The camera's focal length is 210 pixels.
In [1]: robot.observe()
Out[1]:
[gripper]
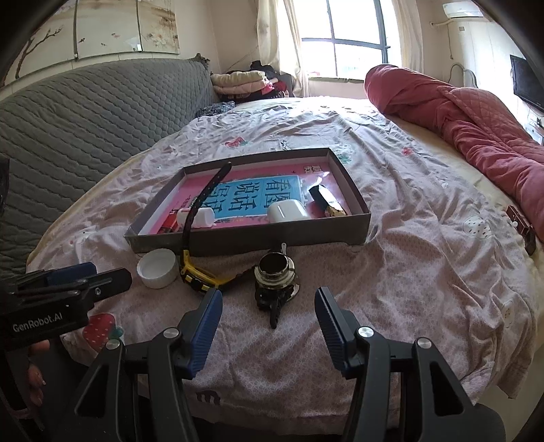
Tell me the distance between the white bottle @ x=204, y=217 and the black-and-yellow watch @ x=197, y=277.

Around 93 mm.

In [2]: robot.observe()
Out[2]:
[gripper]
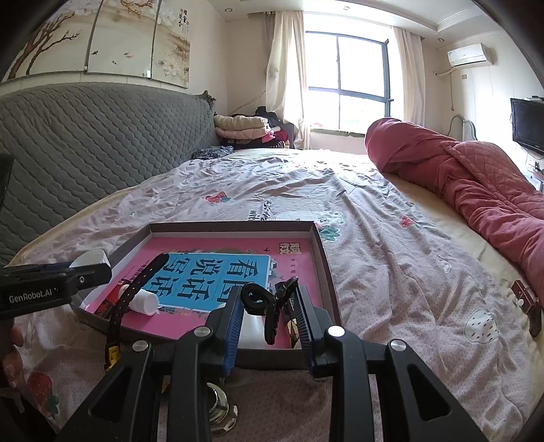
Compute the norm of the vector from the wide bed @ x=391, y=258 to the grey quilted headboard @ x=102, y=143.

Somewhere around 1033 mm.

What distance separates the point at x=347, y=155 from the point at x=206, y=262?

My estimate is 1384 mm.

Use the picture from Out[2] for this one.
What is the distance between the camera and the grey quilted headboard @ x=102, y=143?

595 mm.

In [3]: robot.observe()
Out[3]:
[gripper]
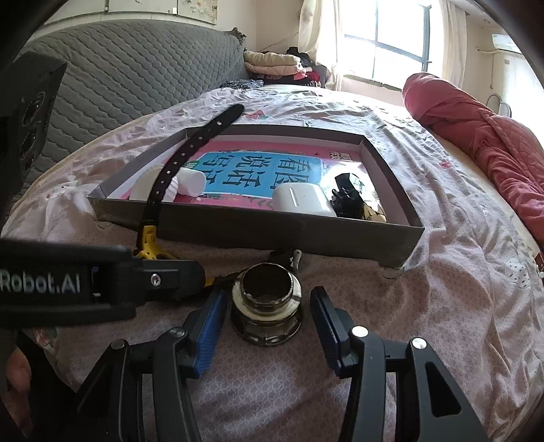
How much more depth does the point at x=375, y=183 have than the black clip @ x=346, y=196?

It's 56 mm farther away.

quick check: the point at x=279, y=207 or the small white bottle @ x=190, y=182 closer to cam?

The point at x=279, y=207, it seems.

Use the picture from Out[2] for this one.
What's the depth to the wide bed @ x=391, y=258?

The camera is 269 mm from the wide bed @ x=391, y=258.

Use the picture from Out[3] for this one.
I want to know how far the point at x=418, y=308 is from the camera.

Looks like 105 mm.

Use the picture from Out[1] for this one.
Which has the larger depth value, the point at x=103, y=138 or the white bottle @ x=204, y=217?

The point at x=103, y=138 sits farther back.

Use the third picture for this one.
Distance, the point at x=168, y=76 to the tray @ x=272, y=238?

It comes to 1081 mm.

